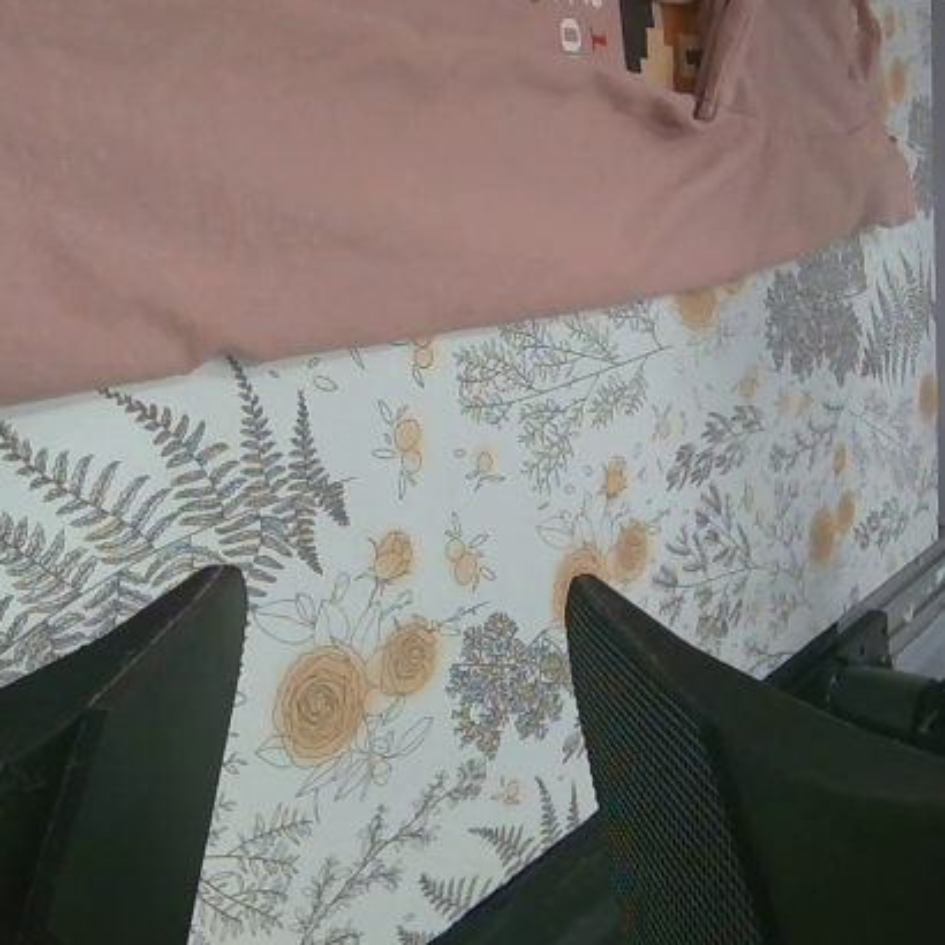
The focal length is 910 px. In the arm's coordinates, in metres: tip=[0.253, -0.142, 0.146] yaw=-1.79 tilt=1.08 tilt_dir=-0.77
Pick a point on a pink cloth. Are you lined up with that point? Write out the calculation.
Pink cloth: at (72, 153)
Where the gripper would land if lowered vertically: (63, 534)
Gap right in the picture ≈ -0.002 m
Gap up in the picture ≈ 0.100 m
Picture right, in the arm's axes = (cos(yaw), sin(yaw)) = (cos(-1.79), sin(-1.79)) = (-0.217, -0.976)
Picture up, in the arm's axes = (-sin(yaw), cos(yaw)) = (0.976, -0.217)
Move = gap right · picture right + gap up · picture up = -0.002 · (-0.217, -0.976) + 0.100 · (0.976, -0.217) = (0.098, -0.020) m
Goal = tip + move = (0.253, -0.142) + (0.098, -0.020) = (0.351, -0.162) m
Length of the move = √(0.098² + (-0.020)²) = 0.100 m
Lined up (within 0.02 m)? 0.100 ≥ 0.02, so no
